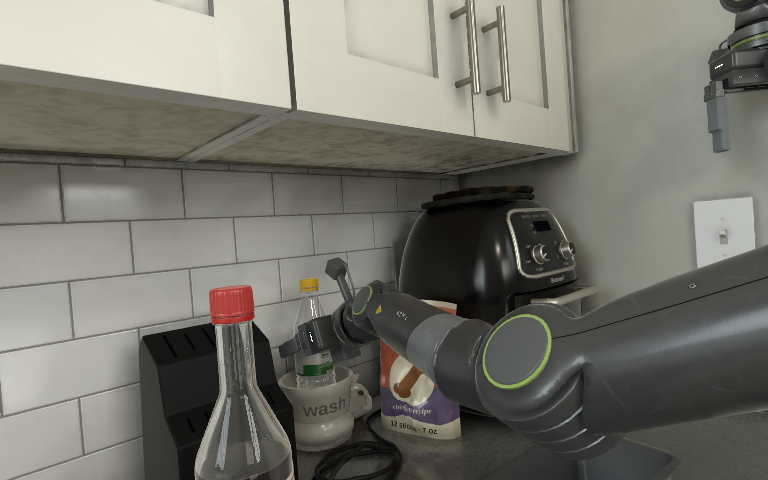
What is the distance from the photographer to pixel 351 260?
2.912 feet

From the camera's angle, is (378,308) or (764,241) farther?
(764,241)

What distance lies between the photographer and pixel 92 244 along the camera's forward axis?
1.944 ft

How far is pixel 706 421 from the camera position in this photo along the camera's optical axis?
699 mm

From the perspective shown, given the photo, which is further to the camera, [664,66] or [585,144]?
[585,144]

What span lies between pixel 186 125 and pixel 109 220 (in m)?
0.217

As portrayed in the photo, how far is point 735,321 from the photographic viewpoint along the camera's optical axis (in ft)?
0.750

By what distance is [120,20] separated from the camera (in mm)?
343

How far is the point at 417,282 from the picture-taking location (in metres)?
0.818

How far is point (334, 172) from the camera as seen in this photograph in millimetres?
868

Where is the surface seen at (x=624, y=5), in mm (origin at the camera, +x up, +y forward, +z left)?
(436, 824, -447)

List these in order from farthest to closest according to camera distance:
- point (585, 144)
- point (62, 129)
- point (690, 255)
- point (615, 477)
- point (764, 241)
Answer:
1. point (585, 144)
2. point (690, 255)
3. point (764, 241)
4. point (615, 477)
5. point (62, 129)

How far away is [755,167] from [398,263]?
63.8cm

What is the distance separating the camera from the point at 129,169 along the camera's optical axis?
62.6 centimetres

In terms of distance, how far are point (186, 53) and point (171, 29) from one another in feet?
0.067

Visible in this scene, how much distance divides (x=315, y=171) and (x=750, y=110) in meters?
0.727

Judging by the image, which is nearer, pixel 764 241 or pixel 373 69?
pixel 373 69

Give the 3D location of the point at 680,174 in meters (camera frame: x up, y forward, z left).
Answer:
(0.115, 0.777, -0.520)

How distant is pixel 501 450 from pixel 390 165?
0.549 meters

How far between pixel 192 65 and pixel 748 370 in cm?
43.8

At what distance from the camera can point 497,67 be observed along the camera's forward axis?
697 millimetres

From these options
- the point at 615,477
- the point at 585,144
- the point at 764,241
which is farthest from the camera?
the point at 585,144

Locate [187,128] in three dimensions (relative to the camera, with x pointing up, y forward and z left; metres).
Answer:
(0.128, 0.508, 0.225)
